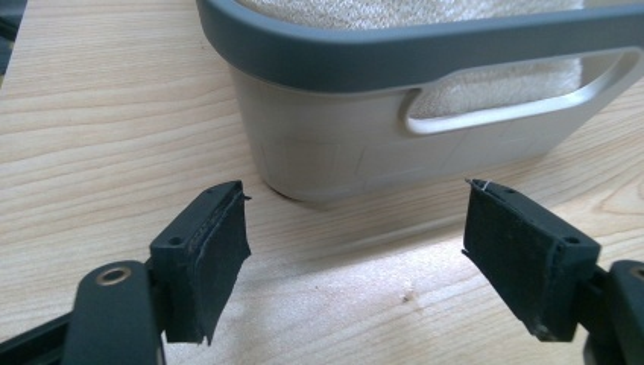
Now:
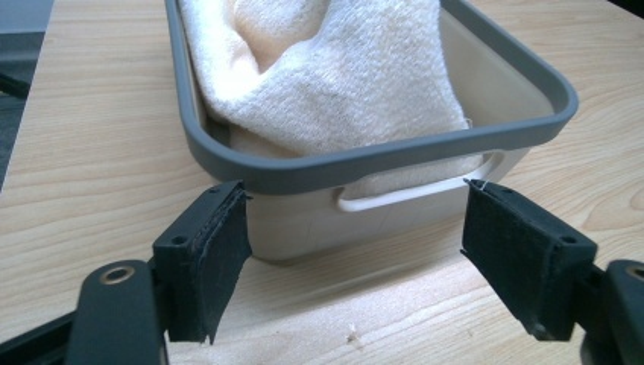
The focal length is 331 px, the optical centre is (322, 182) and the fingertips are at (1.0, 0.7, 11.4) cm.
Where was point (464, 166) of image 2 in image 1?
[565, 84]
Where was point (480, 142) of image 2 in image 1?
[617, 31]
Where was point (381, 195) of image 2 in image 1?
[459, 115]
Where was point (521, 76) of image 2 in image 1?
out of view
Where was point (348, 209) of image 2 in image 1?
[416, 130]
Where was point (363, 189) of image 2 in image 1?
[438, 103]
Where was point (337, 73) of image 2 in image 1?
out of view
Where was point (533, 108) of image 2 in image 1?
out of view
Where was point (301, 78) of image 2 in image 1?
out of view
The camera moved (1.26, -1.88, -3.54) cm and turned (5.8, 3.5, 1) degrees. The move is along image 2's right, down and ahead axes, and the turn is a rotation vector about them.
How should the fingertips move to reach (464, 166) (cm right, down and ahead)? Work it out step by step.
Same point in image 1: (565, 84)
Lens distortion: small
Without the rotation = (565, 84) rotated by (-5.8, -3.5, -1) degrees = (529, 119)
Shift in x = 529 − 464 = 65 px
Pixels from centre = 529 − 322 = 207 px
Depth = (focal length × move right − pixels from centre × move ahead) ÷ shift = (331 × 1.26 − 207 × (-3.54)) ÷ 65 = (417.06 − (-732.78)) ÷ 65 = 1149.84 ÷ 65 = 17.7 cm
Right of the camera = (x − centre x) × depth ÷ focal length = (464 − 322) × 17.7 ÷ 331 = 7.6 cm
Down from the camera = (y − centre y) × depth ÷ focal length = (166 − 182) × 17.7 ÷ 331 = -0.9 cm
From the fingertips = (right, down, depth) − fingertips = (7.6, -0.9, 17.7) − (1.0, 0.7, 11.4) = (6.6, -1.6, 6.3) cm
If I closed now, would that point be between the fingertips? no
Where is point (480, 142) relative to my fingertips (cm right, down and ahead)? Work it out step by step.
Same point in image 1: (617, 31)
Lens distortion: small
Without the rotation = (617, 31) rotated by (-5.8, -3.5, -1) degrees = (570, 72)
Shift in x = 570 − 480 = 90 px
Pixels from centre = 570 − 322 = 248 px
Depth = (focal length × move right − pixels from centre × move ahead) ÷ shift = (331 × 1.26 − 248 × (-3.54)) ÷ 90 = (417.06 − (-877.92)) ÷ 90 = 1294.98 ÷ 90 = 14.4 cm
Right of the camera = (x − centre x) × depth ÷ focal length = (480 − 322) × 14.4 ÷ 331 = 6.9 cm
Down from the camera = (y − centre y) × depth ÷ focal length = (142 − 182) × 14.4 ÷ 331 = -1.7 cm
From the fingertips = (right, down, depth) − fingertips = (6.9, -1.7, 14.4) − (1.0, 0.7, 11.4) = (5.9, -2.4, 3.0) cm
If I closed now, would that point be between the fingertips? no
